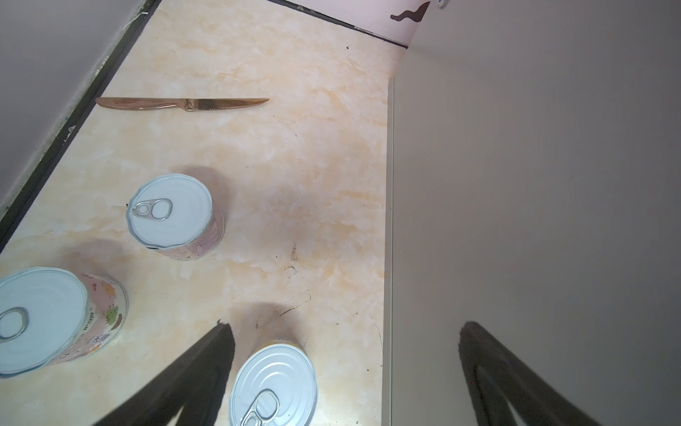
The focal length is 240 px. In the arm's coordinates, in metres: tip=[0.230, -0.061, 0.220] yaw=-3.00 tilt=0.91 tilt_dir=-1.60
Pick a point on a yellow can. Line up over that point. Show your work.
Yellow can: at (274, 383)
Going straight down, the gripper lands at: (302, 324)
Offset right in the image: about -0.026 m
Offset up in the image: about -0.042 m
Image right, in the arm's axes = (cos(yaw), sin(yaw)) = (cos(-3.00), sin(-3.00)) = (-0.990, -0.141)
Image up, in the arm's axes = (-sin(yaw), cos(yaw)) = (0.141, -0.990)
Move = offset right * image right + offset up * image up = -0.026 * (-0.990, -0.141) + (-0.042) * (0.141, -0.990) = (0.020, 0.045) m
New position = tip + move = (0.230, -0.061) + (0.020, 0.045) = (0.250, -0.016) m
Length of the move = sqrt(0.020^2 + 0.045^2) = 0.049 m
Lined up to begin with (within 0.02 m)? 0.049 >= 0.02, so no
